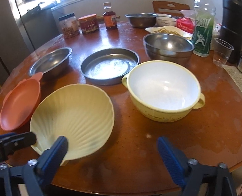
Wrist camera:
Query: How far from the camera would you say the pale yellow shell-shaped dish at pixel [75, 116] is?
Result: roughly 19.1 cm
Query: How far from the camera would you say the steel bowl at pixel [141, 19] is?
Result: roughly 45.7 cm
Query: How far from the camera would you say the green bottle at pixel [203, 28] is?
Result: roughly 23.0 cm
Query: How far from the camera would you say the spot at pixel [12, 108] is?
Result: roughly 20.9 cm
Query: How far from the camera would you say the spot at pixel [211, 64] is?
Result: roughly 26.3 cm
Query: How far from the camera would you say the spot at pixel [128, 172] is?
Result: roughly 12.8 cm
